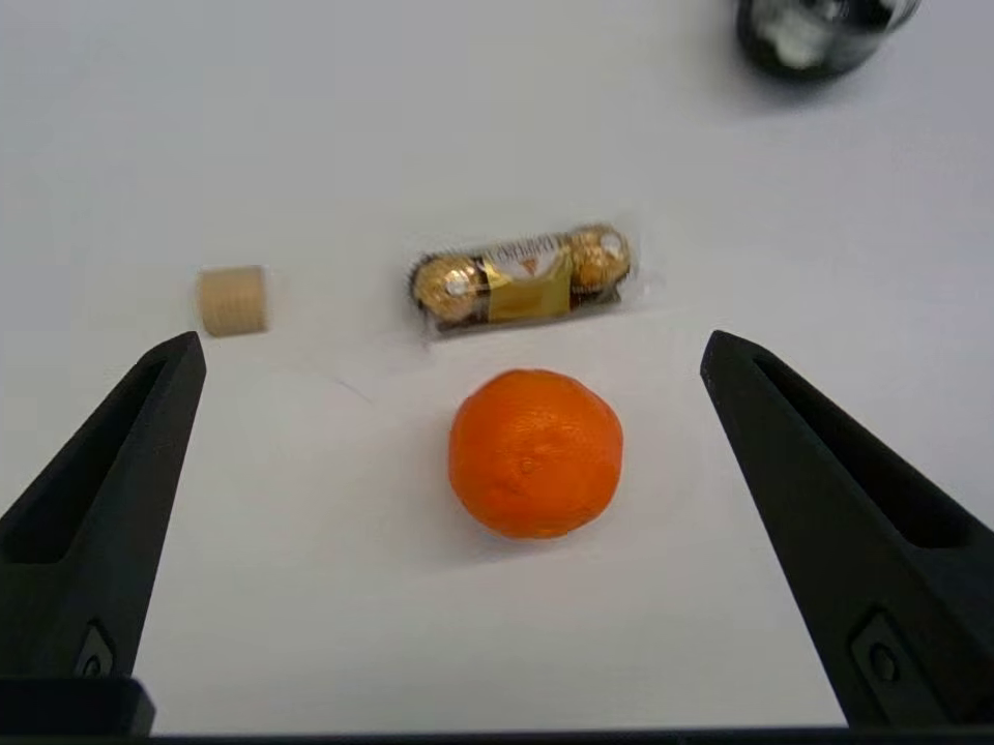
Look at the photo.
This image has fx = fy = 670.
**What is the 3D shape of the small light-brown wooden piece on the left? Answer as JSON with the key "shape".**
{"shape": "cylinder"}

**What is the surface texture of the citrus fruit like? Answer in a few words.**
Slightly bumpy and dimpled

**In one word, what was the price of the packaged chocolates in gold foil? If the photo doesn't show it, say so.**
Unknown

**Let's figure out how wide the orange at pixel <535, 453> is. Answer in m. Reply in plain English.**
Just about 0.071 m.

**Where along the depth axis is the orange at pixel <535, 453>, counting from the camera? Answer in m. Reply in plain English.**
Close to 0.259 m.

